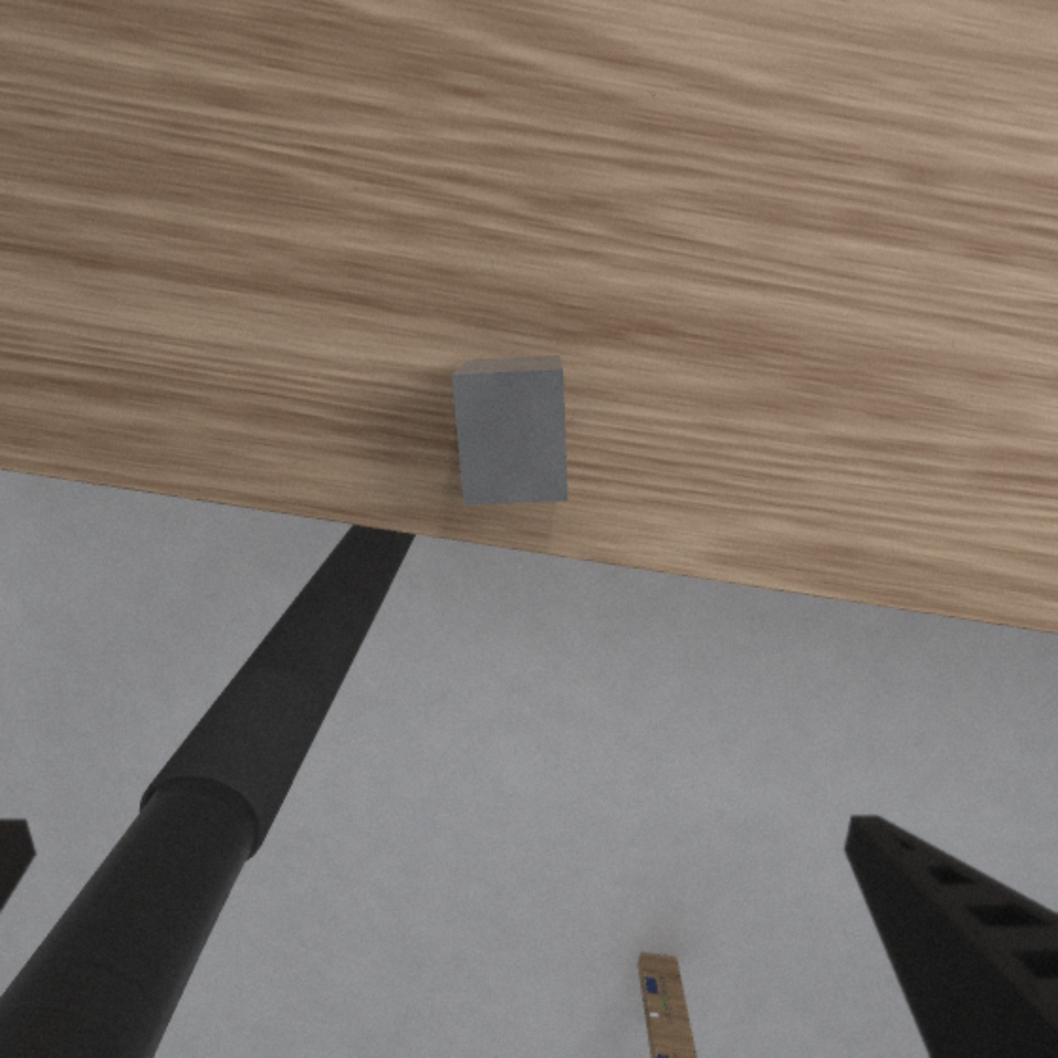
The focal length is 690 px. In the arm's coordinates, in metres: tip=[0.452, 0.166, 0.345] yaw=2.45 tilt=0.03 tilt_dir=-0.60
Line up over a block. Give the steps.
Block: pixel (511, 429)
Where the gripper would land: (514, 433)
Gap right in the image ≈ -0.001 m
Gap up in the image ≈ 0.002 m
Image right, in the arm's axes = (cos(yaw), sin(yaw)) = (cos(2.45), sin(2.45)) = (-0.770, 0.638)
Image up, in the arm's axes = (-sin(yaw), cos(yaw)) = (-0.638, -0.770)
Move = gap right × image right + gap up × image up = -0.001 × (-0.770, 0.638) + 0.002 × (-0.638, -0.770) = (-0.001, -0.002) m
Goal = tip + move = (0.452, 0.166) + (-0.001, -0.002) = (0.451, 0.164) m
Length of the move = √((-0.001)² + (-0.002)²) = 0.002 m
Lined up already (within 0.02 m)? 0.002 < 0.02, so yes
